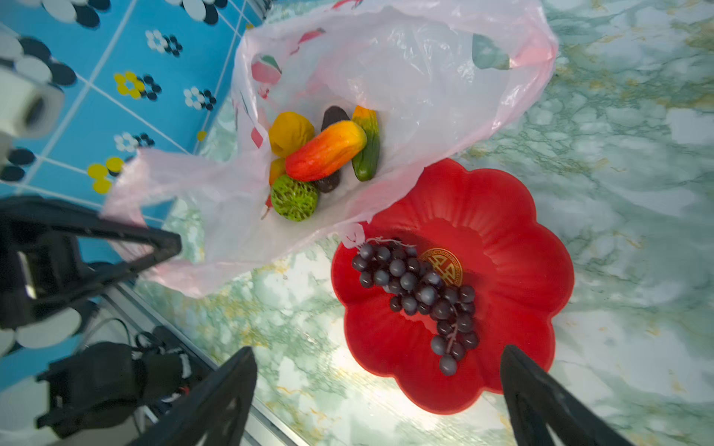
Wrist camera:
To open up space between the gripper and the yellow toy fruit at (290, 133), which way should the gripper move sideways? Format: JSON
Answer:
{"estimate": "right"}
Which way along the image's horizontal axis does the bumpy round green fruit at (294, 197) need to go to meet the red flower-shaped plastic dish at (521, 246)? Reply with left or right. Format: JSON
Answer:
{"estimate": "right"}
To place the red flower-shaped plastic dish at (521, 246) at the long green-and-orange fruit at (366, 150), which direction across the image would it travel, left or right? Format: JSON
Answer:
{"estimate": "left"}
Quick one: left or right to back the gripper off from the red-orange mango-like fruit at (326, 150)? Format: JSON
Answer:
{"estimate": "right"}
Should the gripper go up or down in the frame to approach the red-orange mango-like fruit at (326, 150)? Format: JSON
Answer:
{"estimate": "up"}
